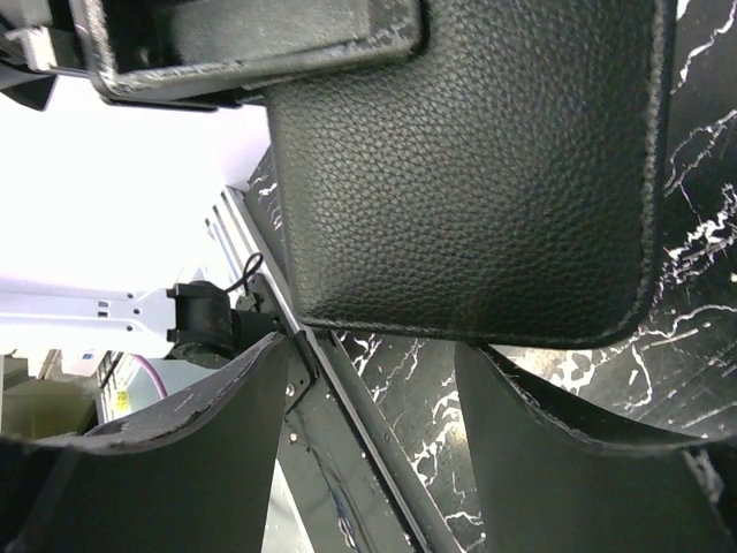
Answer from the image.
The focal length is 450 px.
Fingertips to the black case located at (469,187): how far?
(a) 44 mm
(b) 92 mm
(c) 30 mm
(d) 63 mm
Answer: d
